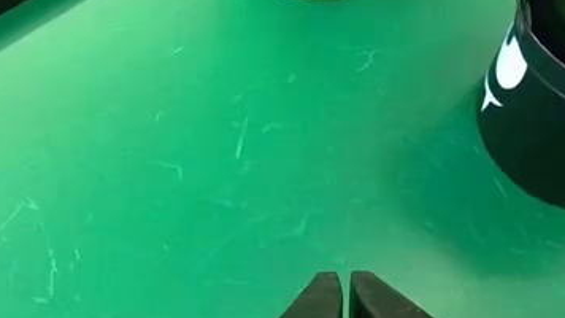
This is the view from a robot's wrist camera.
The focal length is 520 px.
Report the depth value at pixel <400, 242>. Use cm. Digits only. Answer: 26.2
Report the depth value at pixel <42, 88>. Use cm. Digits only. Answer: 28.3
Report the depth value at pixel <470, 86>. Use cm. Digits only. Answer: 31.5
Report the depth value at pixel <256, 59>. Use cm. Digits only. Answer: 30.7
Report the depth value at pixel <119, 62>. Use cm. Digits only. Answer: 29.6
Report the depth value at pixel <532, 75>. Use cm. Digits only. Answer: 23.2
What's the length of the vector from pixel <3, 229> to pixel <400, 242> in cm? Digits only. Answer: 19.4
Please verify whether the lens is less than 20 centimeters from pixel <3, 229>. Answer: Nope.
